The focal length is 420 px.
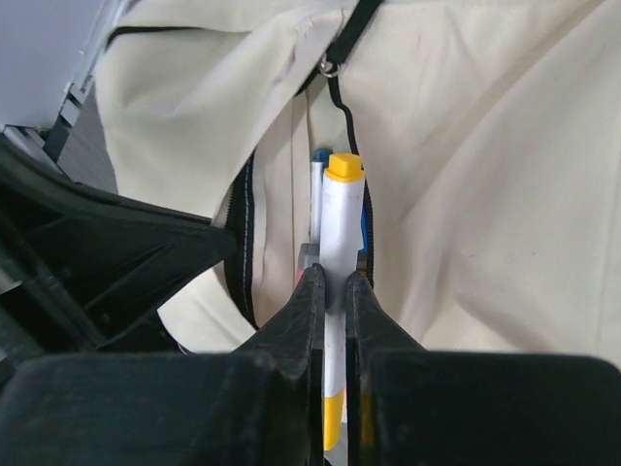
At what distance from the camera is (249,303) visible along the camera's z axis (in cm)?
25.3

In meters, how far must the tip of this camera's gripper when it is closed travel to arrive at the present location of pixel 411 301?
0.075

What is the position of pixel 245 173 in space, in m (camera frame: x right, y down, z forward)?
(-0.036, -0.033, 0.236)

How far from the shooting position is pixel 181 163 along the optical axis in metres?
0.315

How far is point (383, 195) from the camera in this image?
216 mm

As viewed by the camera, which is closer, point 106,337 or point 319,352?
point 319,352

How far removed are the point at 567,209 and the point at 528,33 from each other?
84 millimetres

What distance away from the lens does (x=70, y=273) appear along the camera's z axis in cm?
19.0

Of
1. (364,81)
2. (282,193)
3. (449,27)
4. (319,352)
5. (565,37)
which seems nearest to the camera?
(319,352)

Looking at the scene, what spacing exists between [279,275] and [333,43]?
134 millimetres

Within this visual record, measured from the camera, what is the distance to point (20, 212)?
0.551 ft

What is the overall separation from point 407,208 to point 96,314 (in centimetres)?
15.5

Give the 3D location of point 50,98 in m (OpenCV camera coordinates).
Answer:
(-0.299, -0.155, 0.509)

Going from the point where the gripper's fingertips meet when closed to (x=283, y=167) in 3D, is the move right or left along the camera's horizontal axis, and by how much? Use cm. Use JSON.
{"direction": "left", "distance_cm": 2.5}

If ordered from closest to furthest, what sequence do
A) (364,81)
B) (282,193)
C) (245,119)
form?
(364,81), (282,193), (245,119)

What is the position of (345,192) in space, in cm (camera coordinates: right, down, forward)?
(1.1, -1.2, 12.6)

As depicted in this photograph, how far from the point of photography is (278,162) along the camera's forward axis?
0.242m

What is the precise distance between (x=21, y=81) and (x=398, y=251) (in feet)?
1.575

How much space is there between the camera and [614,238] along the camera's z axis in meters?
0.194

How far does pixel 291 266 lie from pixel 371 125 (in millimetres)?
98

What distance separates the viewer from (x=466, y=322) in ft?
0.694

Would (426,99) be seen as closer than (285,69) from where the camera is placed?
Yes

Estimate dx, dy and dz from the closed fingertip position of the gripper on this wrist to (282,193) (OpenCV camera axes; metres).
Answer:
(-0.026, -0.040, 0.098)

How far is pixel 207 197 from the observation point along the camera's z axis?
1.035 feet

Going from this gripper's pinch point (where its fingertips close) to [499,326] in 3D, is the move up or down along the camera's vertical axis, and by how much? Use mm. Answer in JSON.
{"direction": "down", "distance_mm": 31}

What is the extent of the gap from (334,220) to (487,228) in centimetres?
10.9
